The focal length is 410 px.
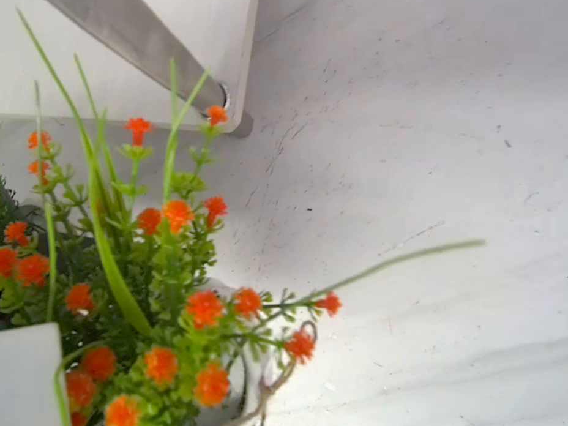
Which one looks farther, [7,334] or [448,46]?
[448,46]

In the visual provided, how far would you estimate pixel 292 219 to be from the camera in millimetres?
368

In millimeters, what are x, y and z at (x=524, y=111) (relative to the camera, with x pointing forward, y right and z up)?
(331, 178, 71)

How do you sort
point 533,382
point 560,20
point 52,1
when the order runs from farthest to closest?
1. point 560,20
2. point 533,382
3. point 52,1

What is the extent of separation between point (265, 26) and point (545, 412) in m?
0.369

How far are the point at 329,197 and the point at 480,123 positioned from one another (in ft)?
0.413

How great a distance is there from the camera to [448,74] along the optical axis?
34.8cm

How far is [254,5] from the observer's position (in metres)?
0.336

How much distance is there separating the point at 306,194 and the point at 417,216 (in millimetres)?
92

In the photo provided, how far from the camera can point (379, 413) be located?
0.333 meters

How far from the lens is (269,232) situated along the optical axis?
0.372m

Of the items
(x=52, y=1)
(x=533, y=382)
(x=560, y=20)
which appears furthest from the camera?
(x=560, y=20)

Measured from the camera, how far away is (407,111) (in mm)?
353

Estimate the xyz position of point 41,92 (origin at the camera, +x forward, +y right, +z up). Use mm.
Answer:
(378, -235, 108)

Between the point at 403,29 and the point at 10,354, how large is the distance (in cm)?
35.9

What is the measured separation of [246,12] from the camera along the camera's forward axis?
328 millimetres

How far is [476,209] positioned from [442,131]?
6.3 cm

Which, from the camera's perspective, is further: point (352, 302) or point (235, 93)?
point (352, 302)

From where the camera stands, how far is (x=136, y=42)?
0.220 m

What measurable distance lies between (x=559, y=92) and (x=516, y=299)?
0.145 m

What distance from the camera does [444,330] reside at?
32.8cm

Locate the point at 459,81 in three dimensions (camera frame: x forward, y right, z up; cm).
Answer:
(34.5, 13.7, 9.7)
